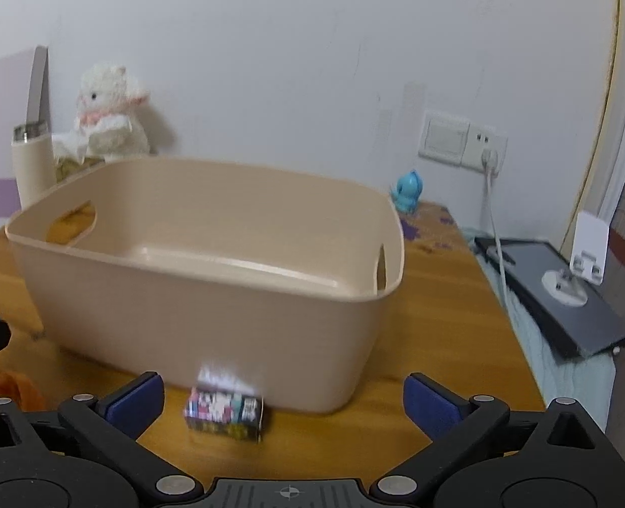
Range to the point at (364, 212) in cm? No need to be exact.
36 centimeters

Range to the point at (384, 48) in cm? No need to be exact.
58 centimeters

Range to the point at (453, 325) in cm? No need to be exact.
38 centimeters

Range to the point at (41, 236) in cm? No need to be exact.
26 centimeters

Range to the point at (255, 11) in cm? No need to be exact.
56 centimeters

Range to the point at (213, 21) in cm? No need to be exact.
57 centimeters

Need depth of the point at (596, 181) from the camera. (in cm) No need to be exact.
64 centimeters

